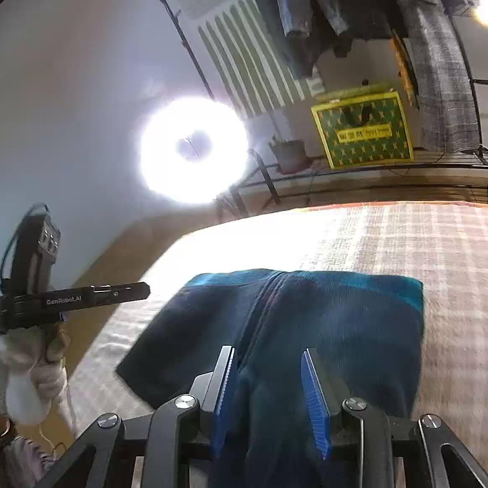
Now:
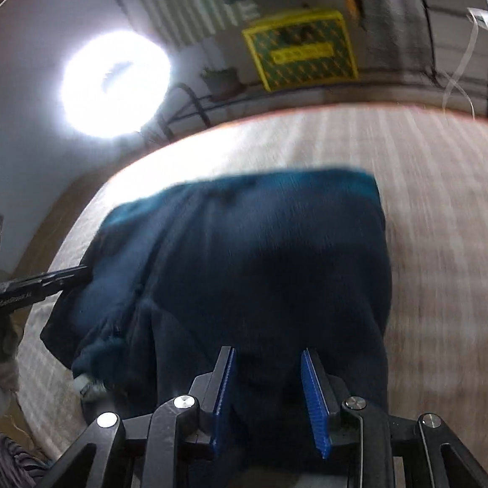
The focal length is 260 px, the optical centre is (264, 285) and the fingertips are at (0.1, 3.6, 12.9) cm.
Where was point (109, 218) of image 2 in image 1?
[194, 280]
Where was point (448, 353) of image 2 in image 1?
[459, 429]
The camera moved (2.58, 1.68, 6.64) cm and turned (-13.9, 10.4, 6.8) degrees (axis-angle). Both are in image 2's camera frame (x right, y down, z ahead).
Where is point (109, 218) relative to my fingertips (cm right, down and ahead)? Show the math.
Match in image 1: (194, 280)
Lens distortion: too large to triangulate
Estimated depth ≈ 25.3 cm
Right of the camera ≈ -17.9 cm
Down from the camera ≈ -7.7 cm
From the fingertips = (right, down, depth) - fingertips = (-17.9, -7.7, 25.3) - (0.1, 3.6, 12.9) = (-18.0, -11.3, 12.4) cm
Is that point where the fingertips would close? no
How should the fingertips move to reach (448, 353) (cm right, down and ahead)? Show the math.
Match in image 1: (459, 429)
Lens distortion: too large to triangulate
Estimated depth ≈ 13.9 cm
Right of the camera ≈ 12.4 cm
Down from the camera ≈ 4.6 cm
From the fingertips = (right, down, depth) - fingertips = (12.4, 4.6, 13.9) - (0.1, 3.6, 12.9) = (12.3, 1.0, 1.0) cm
Is that point where the fingertips would close? no
